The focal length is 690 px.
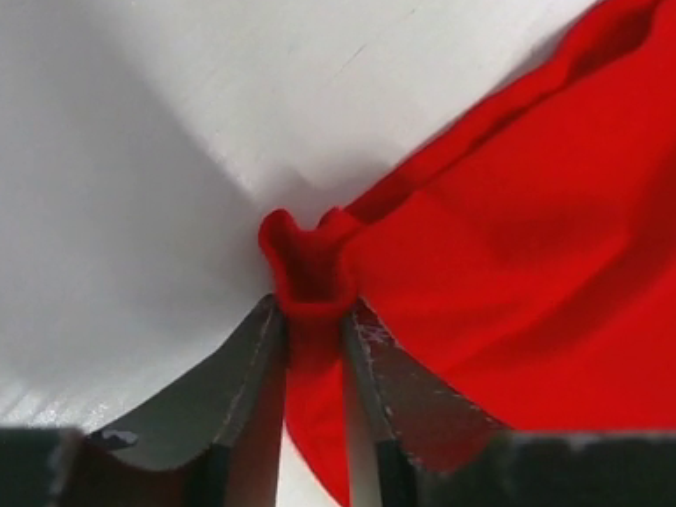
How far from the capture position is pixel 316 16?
0.135m

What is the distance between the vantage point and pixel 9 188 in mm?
119

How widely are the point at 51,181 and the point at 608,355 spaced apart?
0.516 feet

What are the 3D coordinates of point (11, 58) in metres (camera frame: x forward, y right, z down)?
(0.112, -0.055, -0.033)

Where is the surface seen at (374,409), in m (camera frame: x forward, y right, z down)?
(0.087, 0.005, 0.019)

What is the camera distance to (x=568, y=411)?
20.1 cm

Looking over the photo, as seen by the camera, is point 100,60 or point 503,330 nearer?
point 100,60

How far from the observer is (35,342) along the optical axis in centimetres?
13.0

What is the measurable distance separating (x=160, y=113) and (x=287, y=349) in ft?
0.170

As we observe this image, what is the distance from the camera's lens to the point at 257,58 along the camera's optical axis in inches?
5.22

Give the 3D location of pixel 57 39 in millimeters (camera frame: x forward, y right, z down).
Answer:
(114, -48, -37)

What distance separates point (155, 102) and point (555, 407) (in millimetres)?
140

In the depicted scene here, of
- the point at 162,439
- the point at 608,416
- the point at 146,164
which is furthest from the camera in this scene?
the point at 608,416

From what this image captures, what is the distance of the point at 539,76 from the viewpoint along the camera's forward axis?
164mm

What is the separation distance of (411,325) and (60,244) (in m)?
0.083

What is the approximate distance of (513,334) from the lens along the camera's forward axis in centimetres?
18.3

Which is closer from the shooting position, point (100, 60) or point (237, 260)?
point (100, 60)

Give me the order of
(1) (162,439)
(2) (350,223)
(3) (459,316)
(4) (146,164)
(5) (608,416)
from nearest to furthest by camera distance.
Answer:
(1) (162,439) < (4) (146,164) < (2) (350,223) < (3) (459,316) < (5) (608,416)

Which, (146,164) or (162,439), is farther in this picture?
(146,164)

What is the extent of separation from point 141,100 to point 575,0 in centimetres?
10.7

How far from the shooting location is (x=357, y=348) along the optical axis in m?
0.110

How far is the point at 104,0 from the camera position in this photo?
0.116m

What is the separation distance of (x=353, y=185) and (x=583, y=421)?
0.109m
